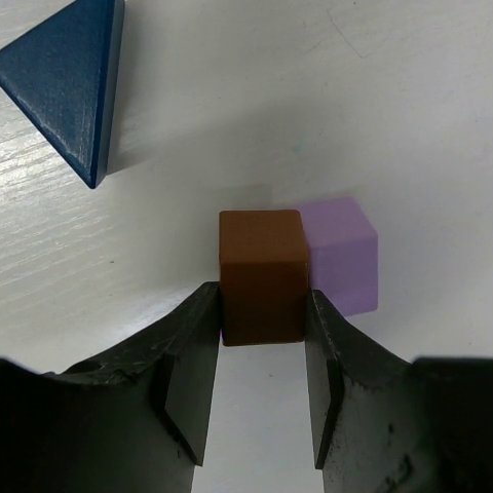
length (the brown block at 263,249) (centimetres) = 4.8
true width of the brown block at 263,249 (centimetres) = 2.9
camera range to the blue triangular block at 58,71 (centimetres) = 10.6
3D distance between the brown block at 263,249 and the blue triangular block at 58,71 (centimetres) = 7.7
